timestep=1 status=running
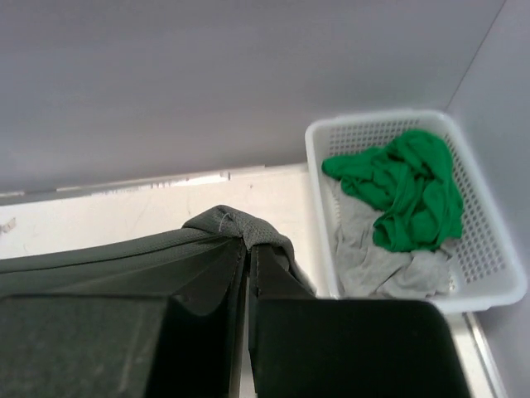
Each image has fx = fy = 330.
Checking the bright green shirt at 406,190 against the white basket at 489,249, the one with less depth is the white basket.
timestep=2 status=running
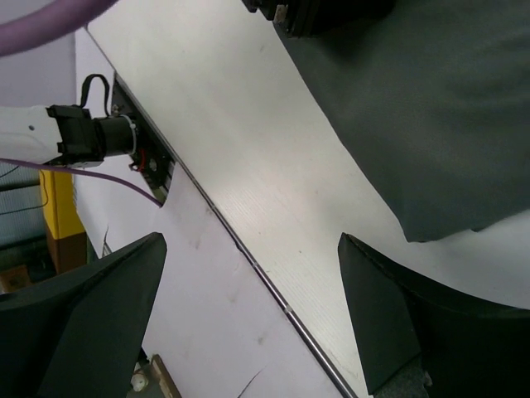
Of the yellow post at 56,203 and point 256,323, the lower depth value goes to point 256,323.
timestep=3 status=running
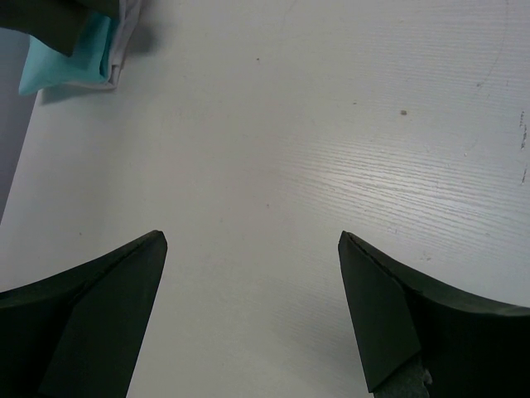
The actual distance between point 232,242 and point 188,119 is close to 198 millimeters.
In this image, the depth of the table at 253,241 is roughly 408 millimeters.
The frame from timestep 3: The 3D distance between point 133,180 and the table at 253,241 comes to 234 millimeters.
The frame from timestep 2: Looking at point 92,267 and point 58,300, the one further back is point 92,267.
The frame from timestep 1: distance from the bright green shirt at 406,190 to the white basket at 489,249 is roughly 147 millimeters
